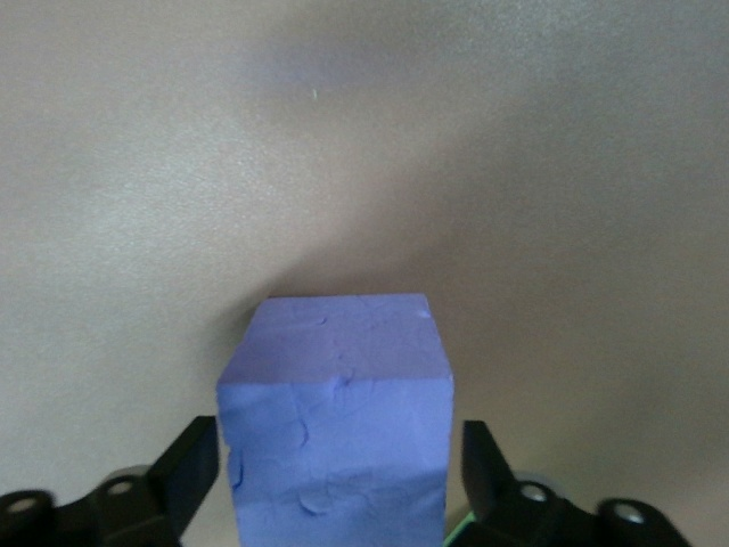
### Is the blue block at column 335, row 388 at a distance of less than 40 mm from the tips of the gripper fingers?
No

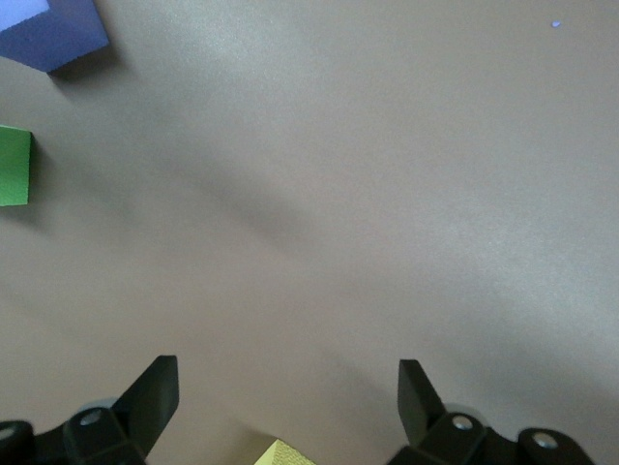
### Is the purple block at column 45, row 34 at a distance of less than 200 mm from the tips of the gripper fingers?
No

